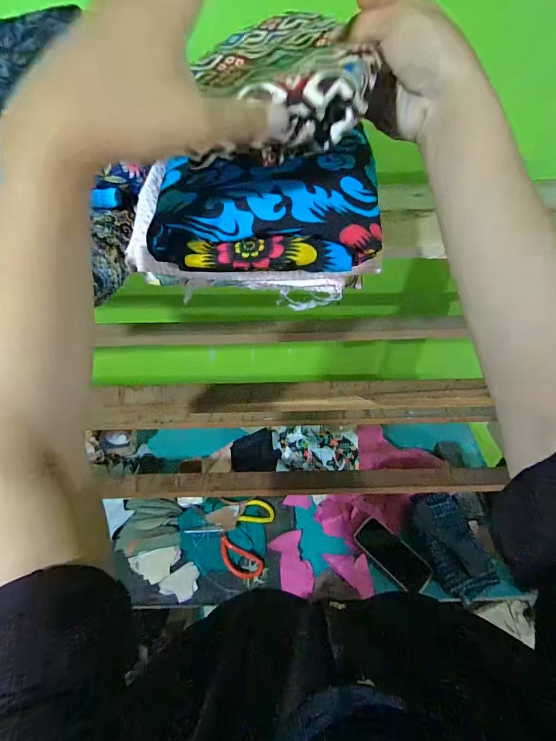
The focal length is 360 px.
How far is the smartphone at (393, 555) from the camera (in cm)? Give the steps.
Edge pixels: (359, 527), (425, 586)
True span across the line of sight ≈ 19.3 cm
Apparent span = √((425 - 359)² + (586 - 527)²) = 89 px
Depth = focal length · true span / apparent span = 360 · 19.3 / 89 = 78.1 cm
